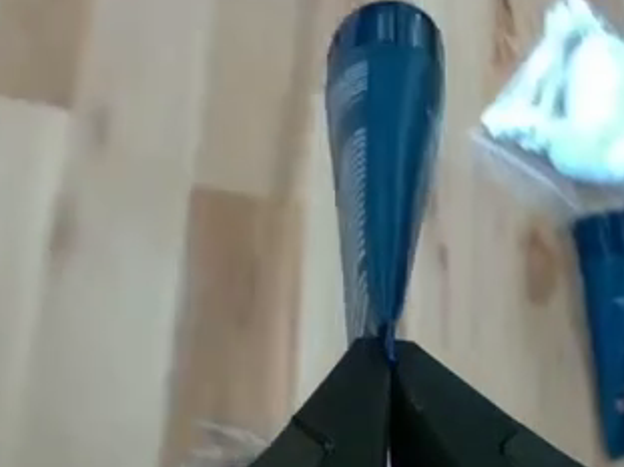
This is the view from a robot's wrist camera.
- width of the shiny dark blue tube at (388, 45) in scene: 1.8 centimeters
